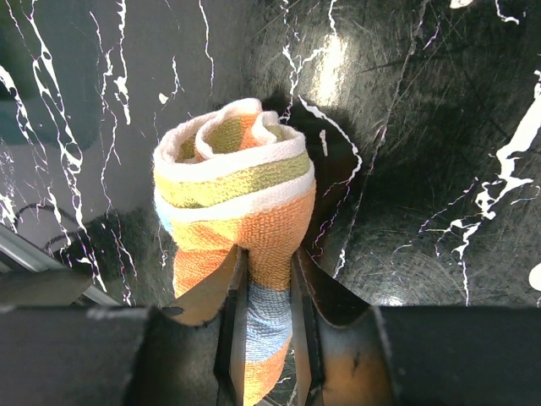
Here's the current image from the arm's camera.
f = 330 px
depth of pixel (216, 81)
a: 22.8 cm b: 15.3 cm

b: 15.3 cm

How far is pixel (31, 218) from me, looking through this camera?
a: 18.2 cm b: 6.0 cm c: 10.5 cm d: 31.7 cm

d: 31.7 cm

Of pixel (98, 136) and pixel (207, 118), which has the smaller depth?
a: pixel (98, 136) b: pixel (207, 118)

b: pixel (207, 118)

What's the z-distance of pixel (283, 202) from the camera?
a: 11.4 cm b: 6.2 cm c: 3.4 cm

a: 11.4 cm

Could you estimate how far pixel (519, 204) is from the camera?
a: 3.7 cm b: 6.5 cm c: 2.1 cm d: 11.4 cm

d: 11.4 cm

